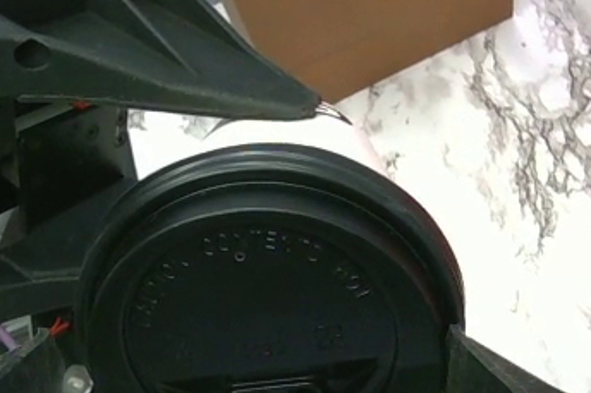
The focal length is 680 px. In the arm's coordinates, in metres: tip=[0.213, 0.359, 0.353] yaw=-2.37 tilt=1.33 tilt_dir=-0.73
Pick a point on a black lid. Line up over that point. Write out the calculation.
Black lid: pixel (268, 313)
Going straight down, the gripper lands at: (248, 355)
Gap right in the picture ≈ 0.007 m
Gap up in the picture ≈ 0.007 m
Picture right, in the arm's axes = (cos(yaw), sin(yaw)) = (cos(-2.37), sin(-2.37)) = (-0.717, -0.697)
Picture up, in the arm's axes = (-sin(yaw), cos(yaw)) = (0.697, -0.717)
Move = gap right · picture right + gap up · picture up = 0.007 · (-0.717, -0.697) + 0.007 · (0.697, -0.717) = (0.000, -0.010) m
New position = tip + move = (0.213, 0.359) + (0.000, -0.010) = (0.213, 0.349) m
Distance to move = √(0.000² + (-0.010)²) = 0.010 m
Already lined up (within 0.02 m)? 0.010 < 0.02, so yes
